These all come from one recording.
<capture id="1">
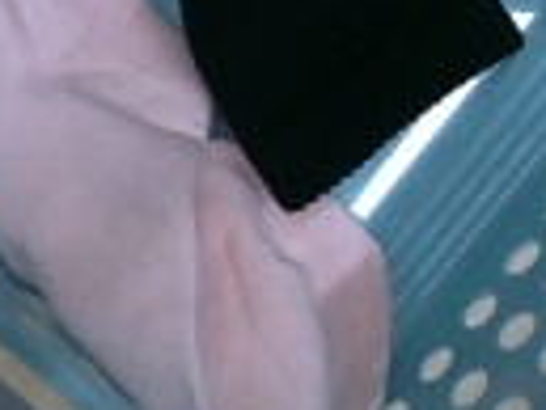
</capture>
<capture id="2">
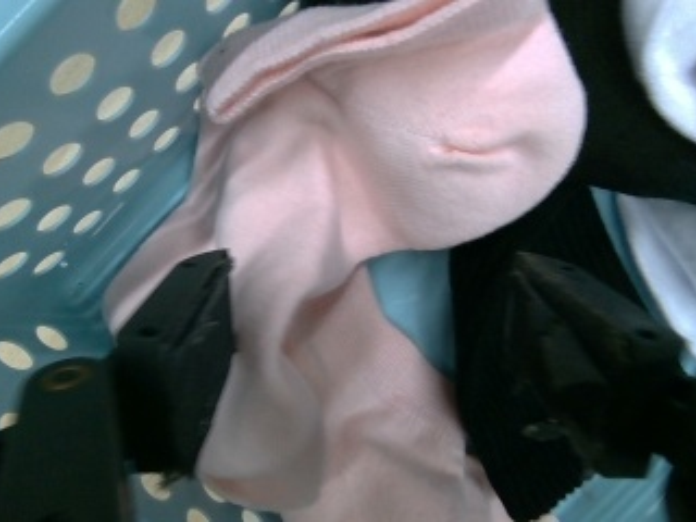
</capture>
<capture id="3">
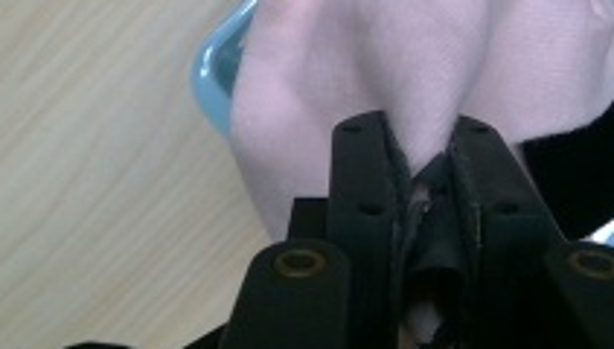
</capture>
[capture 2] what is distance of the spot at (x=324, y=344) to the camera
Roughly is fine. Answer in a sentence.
The camera is separated from the spot at (x=324, y=344) by 14 centimetres.
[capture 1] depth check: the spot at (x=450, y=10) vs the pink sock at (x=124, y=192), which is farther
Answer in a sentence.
Between the spot at (x=450, y=10) and the pink sock at (x=124, y=192), the one lying at greater depth is the spot at (x=450, y=10).
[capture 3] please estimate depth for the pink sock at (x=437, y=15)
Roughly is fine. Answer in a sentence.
The pink sock at (x=437, y=15) is at a depth of 11 centimetres.
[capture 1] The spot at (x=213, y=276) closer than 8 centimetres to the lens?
no
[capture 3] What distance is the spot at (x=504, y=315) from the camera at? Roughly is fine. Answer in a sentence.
The camera sees the spot at (x=504, y=315) at a depth of 8 centimetres.
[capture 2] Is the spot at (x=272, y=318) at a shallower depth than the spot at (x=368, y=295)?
yes
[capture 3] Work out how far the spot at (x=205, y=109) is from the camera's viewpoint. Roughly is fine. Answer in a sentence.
The spot at (x=205, y=109) lies at roughly 22 centimetres from the camera.
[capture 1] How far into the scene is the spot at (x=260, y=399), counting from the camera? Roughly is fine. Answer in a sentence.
The camera sees the spot at (x=260, y=399) at a depth of 19 centimetres.
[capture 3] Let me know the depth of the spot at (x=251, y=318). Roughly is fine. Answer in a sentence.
The camera sees the spot at (x=251, y=318) at a depth of 6 centimetres.
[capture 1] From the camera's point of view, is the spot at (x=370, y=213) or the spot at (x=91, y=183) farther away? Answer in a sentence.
Of the spot at (x=91, y=183) and the spot at (x=370, y=213), the one with the larger depth is the spot at (x=370, y=213).
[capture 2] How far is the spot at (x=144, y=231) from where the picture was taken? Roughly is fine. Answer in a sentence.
The image puts the spot at (x=144, y=231) at a depth of 14 centimetres.
